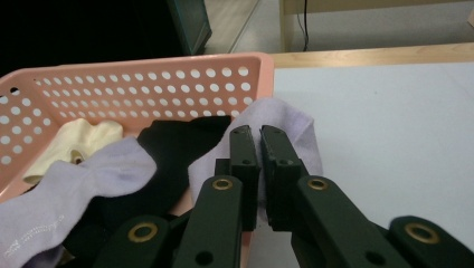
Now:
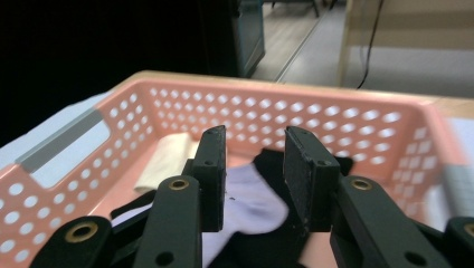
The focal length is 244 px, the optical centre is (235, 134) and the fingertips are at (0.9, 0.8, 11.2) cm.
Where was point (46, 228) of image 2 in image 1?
out of view
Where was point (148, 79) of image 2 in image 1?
[28, 71]
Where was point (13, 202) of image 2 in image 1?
out of view
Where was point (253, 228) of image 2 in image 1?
[116, 191]
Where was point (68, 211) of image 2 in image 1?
out of view
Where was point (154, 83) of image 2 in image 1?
[36, 72]
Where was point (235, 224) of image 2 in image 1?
[96, 190]
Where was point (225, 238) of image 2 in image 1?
[85, 204]
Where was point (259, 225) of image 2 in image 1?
[124, 187]
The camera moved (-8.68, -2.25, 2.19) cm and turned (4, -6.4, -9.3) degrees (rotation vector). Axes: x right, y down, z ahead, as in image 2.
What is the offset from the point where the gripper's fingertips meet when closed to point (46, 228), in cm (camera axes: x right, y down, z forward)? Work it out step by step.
Same point in image 1: out of view, so can't triangulate
Estimated depth ≈ 20.3 cm
Right of the camera ≈ -16.0 cm
Down from the camera ≈ 7.9 cm
From the fingertips = (right, down, depth) - fingertips = (-16.0, 7.9, 20.3) - (0.9, 0.8, 11.2) = (-16.9, 7.1, 9.1) cm
Between the fingers? no
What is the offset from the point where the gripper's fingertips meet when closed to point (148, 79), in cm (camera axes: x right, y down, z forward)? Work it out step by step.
Same point in image 1: (28, 71)
Lens distortion: small
With the camera's turn undone = (28, 71) rotated by (-4, 6.4, 9.3) degrees = (84, 66)
Shift in x = 84 - 148 = -64 px
Pixels from centre = 84 - 235 = -151 px
Depth = (focal length × move right - pixels from centre × move ahead) / shift = (244 × (-8.68) - (-151) × 2.19) / (-64) = (-2117.92 - (-330.69)) / (-64) = -1787.23 / (-64) = 27.9 cm
Right of the camera ≈ -10.2 cm
Down from the camera ≈ -6.3 cm
From the fingertips = (right, down, depth) - fingertips = (-10.2, -6.3, 27.9) - (0.9, 0.8, 11.2) = (-11.1, -7.1, 16.7) cm
Between the fingers? no
